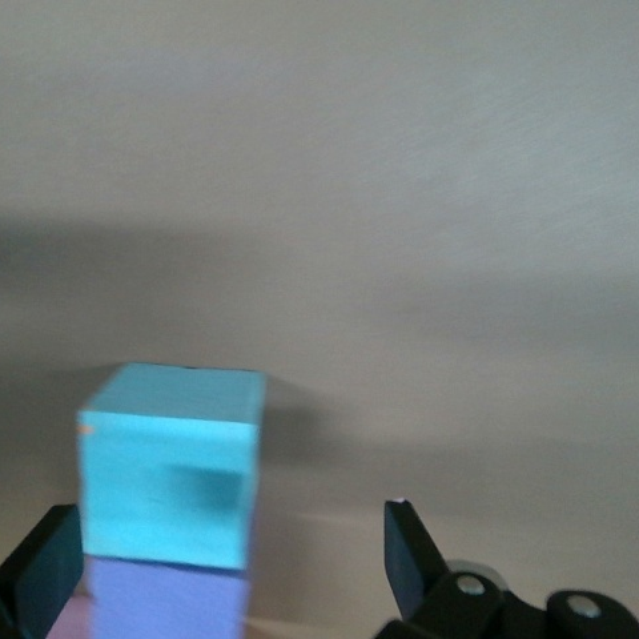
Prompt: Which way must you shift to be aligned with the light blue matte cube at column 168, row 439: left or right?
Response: left

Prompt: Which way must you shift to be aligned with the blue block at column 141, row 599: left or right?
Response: left

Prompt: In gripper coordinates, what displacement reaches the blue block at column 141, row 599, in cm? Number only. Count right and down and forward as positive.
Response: [-3.7, 4.8, 2.4]

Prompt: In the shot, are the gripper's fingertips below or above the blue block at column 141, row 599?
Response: above

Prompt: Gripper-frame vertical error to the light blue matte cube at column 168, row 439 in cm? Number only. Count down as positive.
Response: -1.7

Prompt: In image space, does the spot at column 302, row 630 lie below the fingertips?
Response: yes

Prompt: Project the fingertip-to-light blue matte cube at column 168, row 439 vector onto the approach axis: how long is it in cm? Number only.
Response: 1.7

